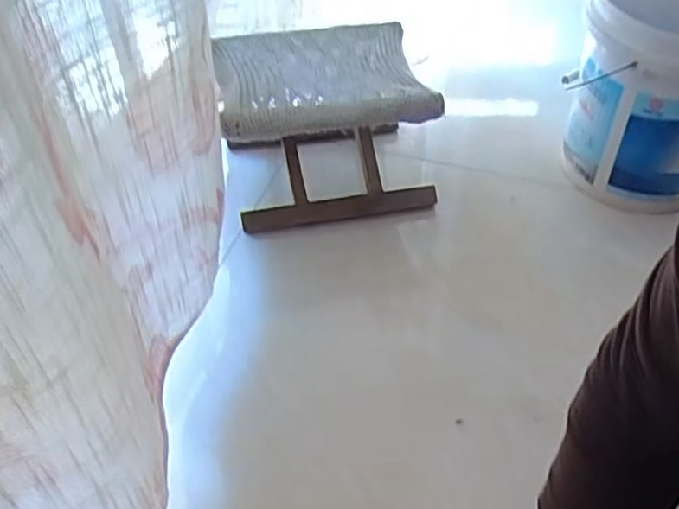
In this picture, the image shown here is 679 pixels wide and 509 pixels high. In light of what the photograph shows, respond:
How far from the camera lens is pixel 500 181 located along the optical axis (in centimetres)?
100.7

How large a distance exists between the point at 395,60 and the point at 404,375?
16.20 inches

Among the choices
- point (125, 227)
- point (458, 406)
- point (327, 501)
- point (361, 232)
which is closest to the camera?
point (125, 227)

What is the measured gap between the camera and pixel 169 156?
1.956 feet

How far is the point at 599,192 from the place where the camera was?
3.128ft

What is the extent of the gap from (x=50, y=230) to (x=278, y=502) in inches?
15.72

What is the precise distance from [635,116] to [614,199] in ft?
0.394

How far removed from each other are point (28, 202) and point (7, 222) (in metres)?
0.018

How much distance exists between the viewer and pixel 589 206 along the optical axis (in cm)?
93.9

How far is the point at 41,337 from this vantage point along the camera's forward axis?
1.213 ft

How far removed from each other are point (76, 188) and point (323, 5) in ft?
1.896

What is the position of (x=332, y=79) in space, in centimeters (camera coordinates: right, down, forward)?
(-0.6, -21.8, 87.4)

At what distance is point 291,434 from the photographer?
0.711 meters

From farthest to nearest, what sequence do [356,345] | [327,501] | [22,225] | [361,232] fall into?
[361,232]
[356,345]
[327,501]
[22,225]

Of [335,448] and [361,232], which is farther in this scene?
[361,232]

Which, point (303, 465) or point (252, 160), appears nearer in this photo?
point (303, 465)

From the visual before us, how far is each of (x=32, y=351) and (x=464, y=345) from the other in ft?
1.726

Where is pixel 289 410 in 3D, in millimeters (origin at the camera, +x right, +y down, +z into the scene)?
(-55, 175, 731)

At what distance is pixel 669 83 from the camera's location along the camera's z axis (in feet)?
2.670

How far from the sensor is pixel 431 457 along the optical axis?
2.251 feet

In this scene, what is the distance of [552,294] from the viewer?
816 mm

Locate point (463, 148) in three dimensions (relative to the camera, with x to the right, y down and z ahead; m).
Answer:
(0.207, -0.173, 1.115)
